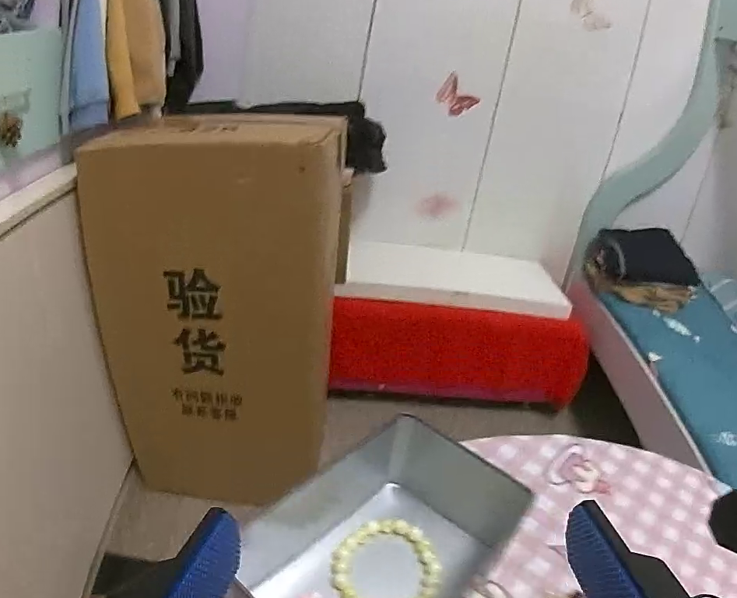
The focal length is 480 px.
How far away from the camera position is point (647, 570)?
0.227ft

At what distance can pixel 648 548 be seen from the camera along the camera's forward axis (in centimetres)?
26.5

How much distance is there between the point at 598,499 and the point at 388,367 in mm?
1025

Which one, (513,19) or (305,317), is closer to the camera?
(305,317)

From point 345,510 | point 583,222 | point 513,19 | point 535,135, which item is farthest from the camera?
point 583,222

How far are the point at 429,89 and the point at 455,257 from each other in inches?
20.93

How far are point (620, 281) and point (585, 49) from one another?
726 mm

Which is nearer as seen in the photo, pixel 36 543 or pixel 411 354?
pixel 36 543

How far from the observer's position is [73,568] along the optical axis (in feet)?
2.292

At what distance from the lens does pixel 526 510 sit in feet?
0.710

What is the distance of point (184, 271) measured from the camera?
784 mm

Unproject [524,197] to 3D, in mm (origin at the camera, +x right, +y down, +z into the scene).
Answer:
(486, -339, 1463)

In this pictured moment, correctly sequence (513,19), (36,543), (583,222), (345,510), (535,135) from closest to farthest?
(345,510), (36,543), (513,19), (535,135), (583,222)

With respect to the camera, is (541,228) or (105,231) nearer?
(105,231)

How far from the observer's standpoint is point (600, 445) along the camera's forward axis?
35.7 centimetres

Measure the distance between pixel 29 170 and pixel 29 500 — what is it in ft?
1.905

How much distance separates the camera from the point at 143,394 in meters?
0.916

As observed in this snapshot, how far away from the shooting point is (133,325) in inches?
32.94

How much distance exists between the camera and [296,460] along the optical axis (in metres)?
1.003

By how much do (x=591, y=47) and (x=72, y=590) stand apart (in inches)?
74.68

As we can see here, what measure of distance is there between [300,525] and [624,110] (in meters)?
1.539

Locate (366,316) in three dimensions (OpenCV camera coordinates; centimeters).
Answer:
(-0.6, 4.4, 124.2)

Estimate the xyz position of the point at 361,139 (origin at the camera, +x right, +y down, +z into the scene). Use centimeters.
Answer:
(-2.1, -39.7, 114.7)
